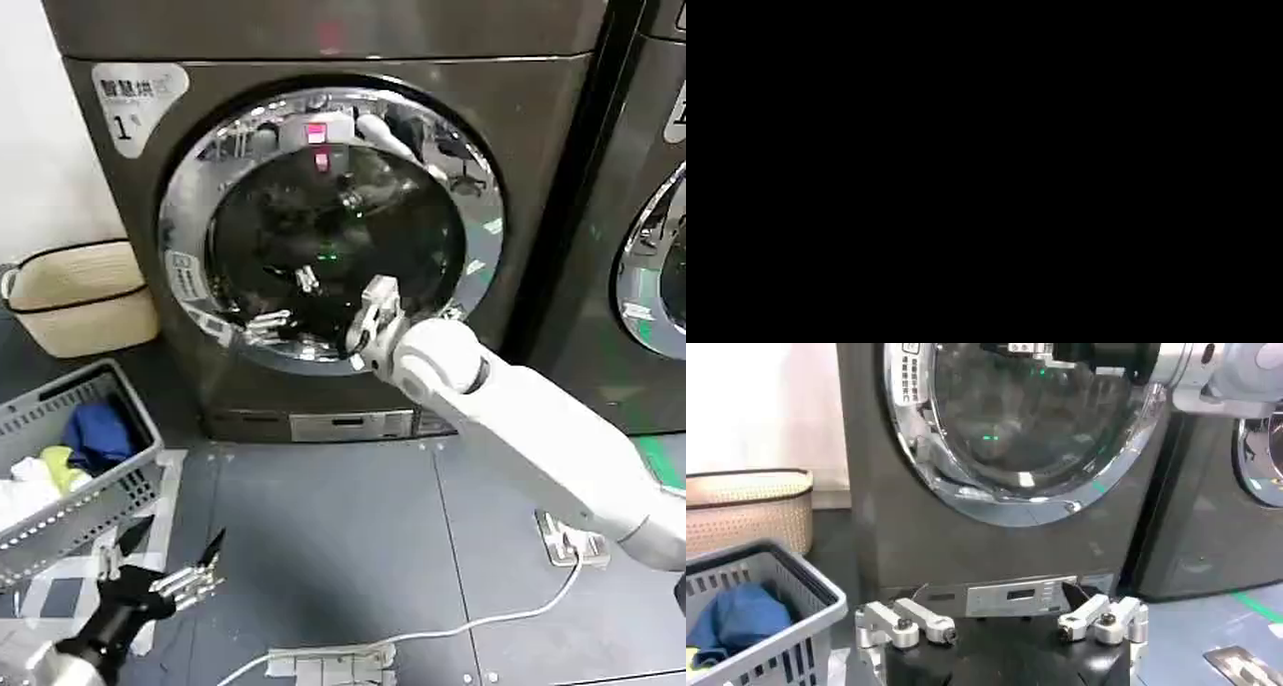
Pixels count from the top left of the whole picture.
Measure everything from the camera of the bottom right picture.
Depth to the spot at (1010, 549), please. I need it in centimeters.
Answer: Around 68.2 centimeters.
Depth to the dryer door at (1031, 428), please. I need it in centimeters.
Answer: Around 60.5 centimeters.
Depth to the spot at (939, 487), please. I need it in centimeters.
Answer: Around 55.7 centimeters.
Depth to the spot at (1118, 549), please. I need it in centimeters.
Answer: Around 83.0 centimeters.
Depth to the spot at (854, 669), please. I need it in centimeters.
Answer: Around 61.3 centimeters.
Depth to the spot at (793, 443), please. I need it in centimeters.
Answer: Around 119.4 centimeters.
